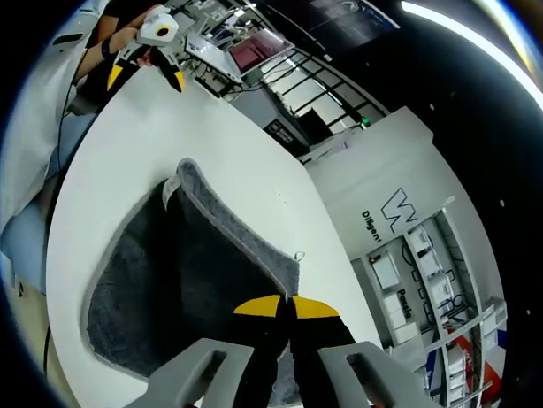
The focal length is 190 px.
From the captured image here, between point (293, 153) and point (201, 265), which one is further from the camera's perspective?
point (293, 153)

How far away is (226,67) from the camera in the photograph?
21.36 inches

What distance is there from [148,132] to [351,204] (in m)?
2.74

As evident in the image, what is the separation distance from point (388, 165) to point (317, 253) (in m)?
2.44

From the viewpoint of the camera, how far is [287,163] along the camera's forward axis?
1.01 metres

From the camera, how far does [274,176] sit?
72.2cm

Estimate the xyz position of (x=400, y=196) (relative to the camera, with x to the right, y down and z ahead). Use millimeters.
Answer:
(1840, -120, 2239)

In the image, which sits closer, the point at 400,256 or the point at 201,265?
the point at 201,265

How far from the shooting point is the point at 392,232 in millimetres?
2215

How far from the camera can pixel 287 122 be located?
2350mm

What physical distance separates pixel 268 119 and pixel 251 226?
85.47 inches

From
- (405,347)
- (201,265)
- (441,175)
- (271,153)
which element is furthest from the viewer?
(441,175)

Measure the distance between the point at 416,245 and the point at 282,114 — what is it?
7.644ft

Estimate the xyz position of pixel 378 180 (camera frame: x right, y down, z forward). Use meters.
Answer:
(1.563, -0.367, 2.435)

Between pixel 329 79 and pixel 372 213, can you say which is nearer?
pixel 372 213

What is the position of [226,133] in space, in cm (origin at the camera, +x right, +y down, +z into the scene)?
(-15.0, -23.5, 58.1)

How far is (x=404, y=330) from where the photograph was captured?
141.1 cm

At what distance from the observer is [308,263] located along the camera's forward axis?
54.7 cm

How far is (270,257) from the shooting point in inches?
14.96

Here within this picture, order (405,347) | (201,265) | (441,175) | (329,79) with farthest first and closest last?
(329,79)
(441,175)
(405,347)
(201,265)

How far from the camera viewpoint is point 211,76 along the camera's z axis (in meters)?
2.87

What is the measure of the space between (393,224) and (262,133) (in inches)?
90.00

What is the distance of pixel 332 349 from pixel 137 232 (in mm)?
238
